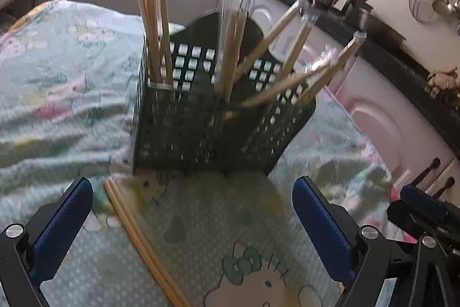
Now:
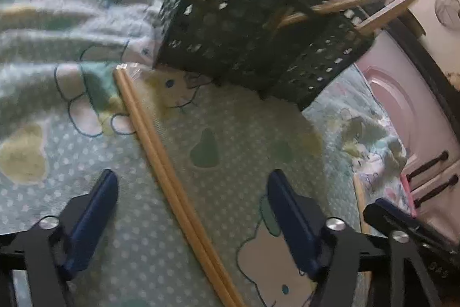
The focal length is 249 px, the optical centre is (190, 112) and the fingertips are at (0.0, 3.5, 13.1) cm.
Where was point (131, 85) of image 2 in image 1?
[116, 192]
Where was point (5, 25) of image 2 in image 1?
[19, 154]
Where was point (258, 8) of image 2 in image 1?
[197, 120]
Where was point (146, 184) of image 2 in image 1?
[134, 259]
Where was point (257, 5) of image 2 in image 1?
[195, 119]
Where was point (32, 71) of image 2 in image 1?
[47, 192]
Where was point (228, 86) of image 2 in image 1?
[194, 174]
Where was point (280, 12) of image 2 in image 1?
[220, 114]
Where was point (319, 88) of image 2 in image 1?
[277, 155]
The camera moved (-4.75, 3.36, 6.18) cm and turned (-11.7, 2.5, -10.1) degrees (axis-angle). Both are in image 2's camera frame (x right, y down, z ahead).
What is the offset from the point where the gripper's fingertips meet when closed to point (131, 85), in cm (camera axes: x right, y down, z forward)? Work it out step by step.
Match in image 1: (116, 192)
Lens distortion: too large to triangulate
Estimated depth ≈ 16.2 cm
Right of the camera ≈ -4.0 cm
Down from the camera ≈ -1.9 cm
From the fingertips = (right, down, depth) − fingertips = (-4.0, -1.9, 16.2) − (0.0, 3.5, 13.1) = (-4.0, -5.4, 3.1) cm
Would closing now pinch that exact spot? no
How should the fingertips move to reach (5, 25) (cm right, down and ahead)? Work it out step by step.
Match in image 1: (19, 154)
Lens distortion: too large to triangulate
Estimated depth ≈ 13.8 cm
Right of the camera ≈ -13.7 cm
Down from the camera ≈ -6.5 cm
From the fingertips = (right, down, depth) − fingertips = (-13.7, -6.5, 13.8) − (0.0, 3.5, 13.1) = (-13.7, -10.0, 0.7) cm
Would closing now pinch that exact spot? no
